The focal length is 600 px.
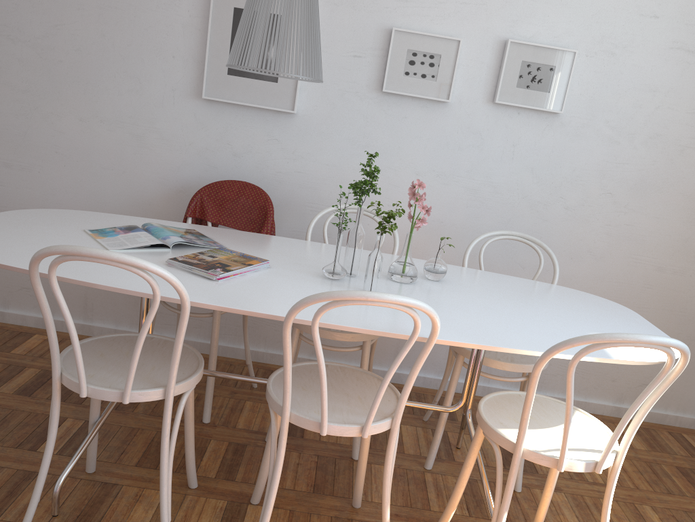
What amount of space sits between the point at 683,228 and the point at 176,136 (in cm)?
245

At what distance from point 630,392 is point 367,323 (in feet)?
6.98

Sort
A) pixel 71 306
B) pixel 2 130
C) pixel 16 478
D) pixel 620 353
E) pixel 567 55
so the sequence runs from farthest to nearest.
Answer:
1. pixel 71 306
2. pixel 2 130
3. pixel 567 55
4. pixel 16 478
5. pixel 620 353

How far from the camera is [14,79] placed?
2779 mm

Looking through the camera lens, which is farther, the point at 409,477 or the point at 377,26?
the point at 377,26

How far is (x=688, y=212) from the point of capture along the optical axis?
2868mm

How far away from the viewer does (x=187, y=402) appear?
1893 mm

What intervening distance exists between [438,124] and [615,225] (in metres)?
0.99

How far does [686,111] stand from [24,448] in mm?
3072

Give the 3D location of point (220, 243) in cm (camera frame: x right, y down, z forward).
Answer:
(-46, -10, 218)

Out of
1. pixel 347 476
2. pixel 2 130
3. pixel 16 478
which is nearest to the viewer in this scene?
pixel 16 478

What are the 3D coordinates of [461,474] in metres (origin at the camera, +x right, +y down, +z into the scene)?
(0.36, 0.65, 1.93)

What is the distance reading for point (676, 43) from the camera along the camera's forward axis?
2.68 m

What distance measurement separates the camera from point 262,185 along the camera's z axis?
2.88 m

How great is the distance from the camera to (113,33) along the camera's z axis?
2.72 meters

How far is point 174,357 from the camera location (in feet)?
5.16

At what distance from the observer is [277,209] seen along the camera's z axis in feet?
9.53

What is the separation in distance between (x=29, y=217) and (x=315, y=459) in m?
1.36

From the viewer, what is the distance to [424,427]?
2.70 metres

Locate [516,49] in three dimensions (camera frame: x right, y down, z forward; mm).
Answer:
(745, -980, 2657)

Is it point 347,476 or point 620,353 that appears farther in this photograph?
point 347,476

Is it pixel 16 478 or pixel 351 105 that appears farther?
pixel 351 105

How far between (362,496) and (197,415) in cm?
82
